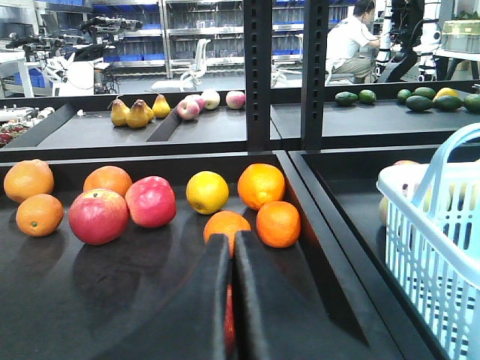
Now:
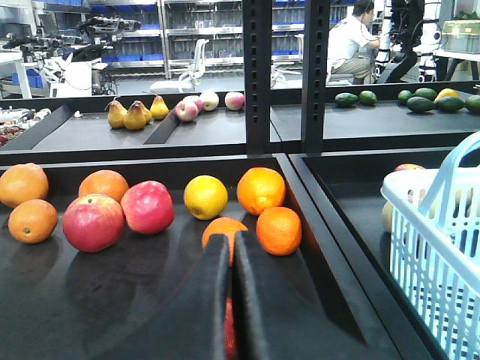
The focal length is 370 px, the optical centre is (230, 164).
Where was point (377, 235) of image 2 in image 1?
[374, 228]
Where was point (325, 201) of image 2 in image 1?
[324, 196]
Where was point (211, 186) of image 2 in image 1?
[212, 181]
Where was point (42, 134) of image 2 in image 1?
[46, 132]
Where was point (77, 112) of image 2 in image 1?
[80, 111]
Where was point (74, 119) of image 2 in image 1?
[77, 118]
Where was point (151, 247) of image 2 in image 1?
[154, 241]
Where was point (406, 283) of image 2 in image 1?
[401, 273]
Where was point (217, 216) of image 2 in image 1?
[218, 210]
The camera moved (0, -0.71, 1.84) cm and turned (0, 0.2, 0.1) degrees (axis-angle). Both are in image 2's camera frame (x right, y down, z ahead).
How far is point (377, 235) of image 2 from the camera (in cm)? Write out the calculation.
Same point in image 1: (374, 228)
Lens distortion: small
With the camera's turn undone = (374, 228) rotated by (0, -0.2, -0.1) degrees = (373, 228)
Shift in y = 228 - 235 = -7 px, too small to triangulate
Depth by eye ~ 64.0 cm
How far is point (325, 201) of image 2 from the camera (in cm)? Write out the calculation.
Same point in image 1: (324, 196)
Lens distortion: small
With the camera's turn undone = (324, 196) rotated by (0, -0.2, -0.1) degrees = (323, 196)
Shift in y = 196 - 201 = -5 px, too small to triangulate
Depth by eye ~ 61.9 cm
